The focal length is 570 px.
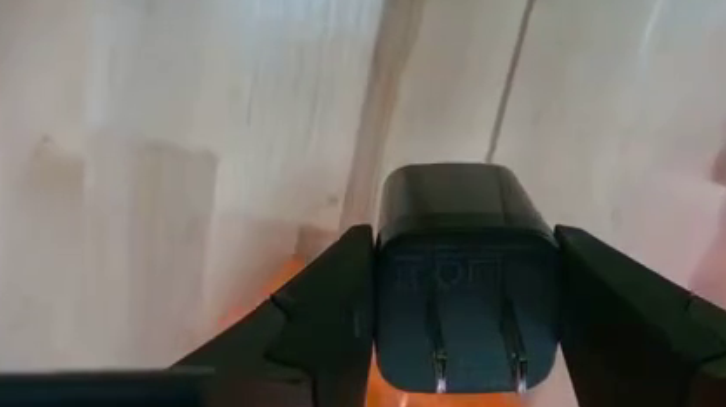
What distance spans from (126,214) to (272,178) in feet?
0.172

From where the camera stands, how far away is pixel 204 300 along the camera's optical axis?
213 mm

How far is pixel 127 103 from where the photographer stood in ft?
0.615

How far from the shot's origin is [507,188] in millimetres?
109

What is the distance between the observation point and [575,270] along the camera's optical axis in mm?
89

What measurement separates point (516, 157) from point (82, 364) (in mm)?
178

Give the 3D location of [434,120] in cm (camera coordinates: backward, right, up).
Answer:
(-18.3, 2.4, 2.7)

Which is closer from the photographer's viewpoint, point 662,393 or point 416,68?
point 662,393

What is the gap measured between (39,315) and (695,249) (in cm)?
23.9

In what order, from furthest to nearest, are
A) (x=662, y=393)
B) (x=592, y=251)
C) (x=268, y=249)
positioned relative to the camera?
(x=268, y=249) → (x=592, y=251) → (x=662, y=393)

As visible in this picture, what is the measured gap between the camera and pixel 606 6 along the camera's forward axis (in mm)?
166

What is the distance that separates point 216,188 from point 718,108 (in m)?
0.170

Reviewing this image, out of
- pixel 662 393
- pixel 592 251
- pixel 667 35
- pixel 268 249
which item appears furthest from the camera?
pixel 268 249

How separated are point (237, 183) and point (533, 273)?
0.126 meters

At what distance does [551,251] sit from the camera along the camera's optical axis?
9.2cm

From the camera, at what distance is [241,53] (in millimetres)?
179

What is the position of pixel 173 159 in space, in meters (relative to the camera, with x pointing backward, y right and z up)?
(-0.194, -0.062, 0.015)

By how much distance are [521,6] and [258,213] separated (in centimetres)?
11.1

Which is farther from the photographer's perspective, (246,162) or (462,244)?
(246,162)

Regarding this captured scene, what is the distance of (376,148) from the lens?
18.8 centimetres

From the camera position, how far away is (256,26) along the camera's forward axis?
0.576 ft

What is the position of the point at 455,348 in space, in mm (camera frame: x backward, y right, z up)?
(-96, 16, -24)

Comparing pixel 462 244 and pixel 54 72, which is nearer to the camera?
pixel 462 244
